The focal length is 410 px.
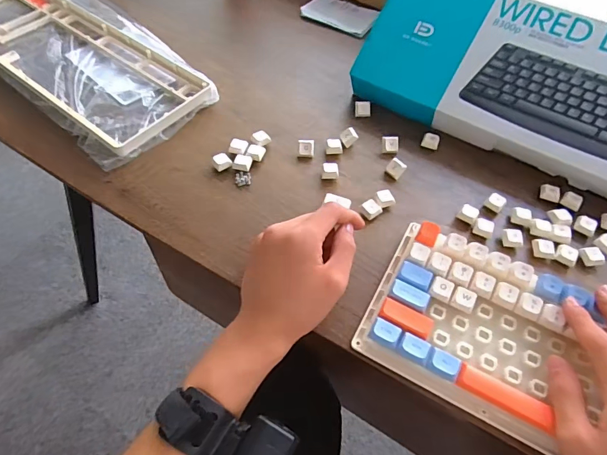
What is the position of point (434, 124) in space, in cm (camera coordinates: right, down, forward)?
(15.3, -12.0, 47.9)

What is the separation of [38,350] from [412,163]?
1054 mm

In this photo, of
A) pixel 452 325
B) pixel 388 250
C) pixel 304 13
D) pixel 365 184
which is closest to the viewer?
pixel 452 325

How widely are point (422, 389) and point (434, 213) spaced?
0.179m

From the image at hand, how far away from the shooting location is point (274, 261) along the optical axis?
31.0 centimetres

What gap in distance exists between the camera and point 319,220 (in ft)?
1.052

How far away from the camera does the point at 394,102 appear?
1.608ft

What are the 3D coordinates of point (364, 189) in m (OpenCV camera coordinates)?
(0.065, -0.040, 0.438)

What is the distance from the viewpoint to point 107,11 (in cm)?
59.9

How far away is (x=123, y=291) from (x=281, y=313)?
0.996 m

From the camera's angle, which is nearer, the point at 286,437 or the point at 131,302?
the point at 286,437

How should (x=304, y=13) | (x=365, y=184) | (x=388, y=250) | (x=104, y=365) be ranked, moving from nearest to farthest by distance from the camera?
(x=388, y=250) → (x=365, y=184) → (x=304, y=13) → (x=104, y=365)

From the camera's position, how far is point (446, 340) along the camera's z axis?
0.324 metres

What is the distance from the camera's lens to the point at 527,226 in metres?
0.408

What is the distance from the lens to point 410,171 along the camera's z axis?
17.87 inches

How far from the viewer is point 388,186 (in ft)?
1.458

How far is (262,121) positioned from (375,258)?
0.221m

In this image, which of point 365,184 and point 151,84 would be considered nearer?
point 365,184

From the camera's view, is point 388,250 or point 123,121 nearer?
point 388,250

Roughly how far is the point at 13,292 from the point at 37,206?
0.315 meters

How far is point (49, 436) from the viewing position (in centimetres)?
94.2

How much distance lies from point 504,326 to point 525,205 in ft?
0.516

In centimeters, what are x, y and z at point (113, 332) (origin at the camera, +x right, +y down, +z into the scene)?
(-50.0, 27.5, 108.2)
